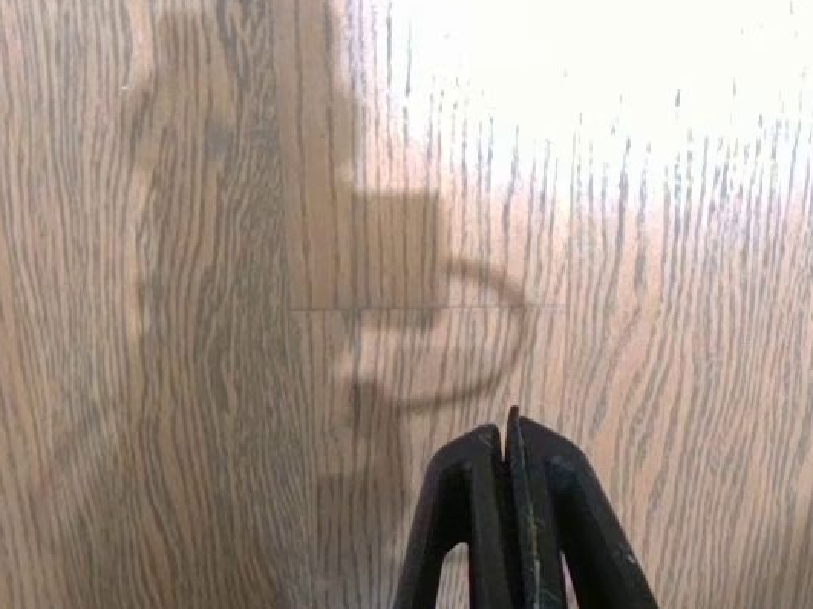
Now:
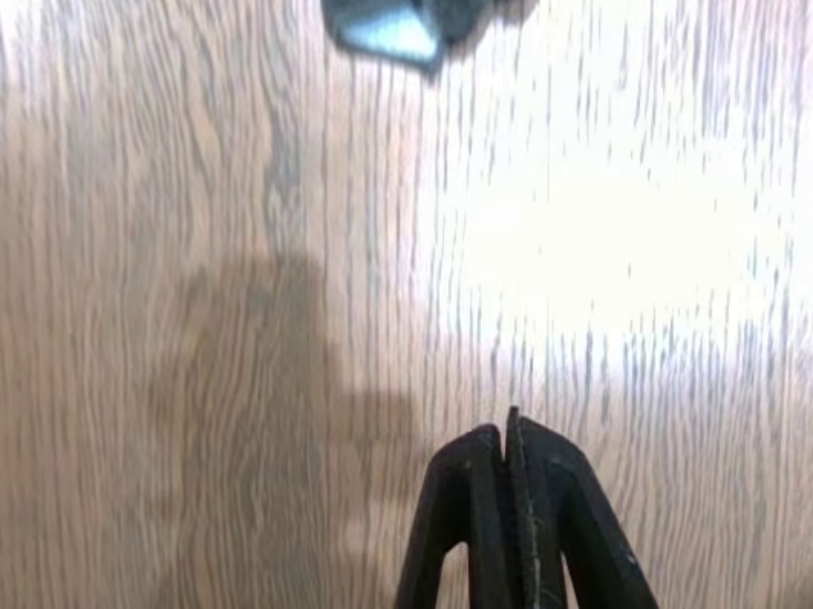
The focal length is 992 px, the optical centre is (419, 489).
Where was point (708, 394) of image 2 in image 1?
[763, 253]
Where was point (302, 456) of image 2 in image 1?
[279, 328]
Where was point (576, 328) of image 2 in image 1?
[607, 171]
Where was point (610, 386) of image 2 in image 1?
[646, 244]
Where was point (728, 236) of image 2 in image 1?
[803, 53]
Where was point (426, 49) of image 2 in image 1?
out of view
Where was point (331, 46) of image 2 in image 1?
out of view
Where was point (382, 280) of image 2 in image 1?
[369, 112]
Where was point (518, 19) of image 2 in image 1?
out of view
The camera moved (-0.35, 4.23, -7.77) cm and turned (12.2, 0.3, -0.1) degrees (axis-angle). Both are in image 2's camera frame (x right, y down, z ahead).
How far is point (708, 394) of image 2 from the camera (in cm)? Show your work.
Same point in image 1: (763, 253)
Lens distortion: small
Corrected for the turn = (763, 253) rotated by (-12.2, -0.3, 0.1) degrees = (748, 469)
Disparity in y = 469 - 394 = 75 px
Pixels from centre = 469 - 489 = -20 px
Depth = (focal length × move down - pixels from centre × move ahead) / disparity = (992 × 4.23 - (-20) × (-7.77)) / 75 = (4196.16 - 155.4) / 75 = 4040.76 / 75 = 53.9 cm
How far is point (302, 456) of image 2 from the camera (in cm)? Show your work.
Same point in image 1: (279, 328)
Lens distortion: small
Corrected for the turn = (279, 328) rotated by (-12.2, -0.3, 0.1) degrees = (275, 540)
Disparity in y = 540 - 456 = 84 px
Pixels from centre = 540 - 489 = 51 px
Depth = (focal length × move down - pixels from centre × move ahead) / disparity = (992 × 4.23 - 51 × (-7.77)) / 84 = (4196.16 - (-396.27)) / 84 = 4592.43 / 84 = 54.7 cm
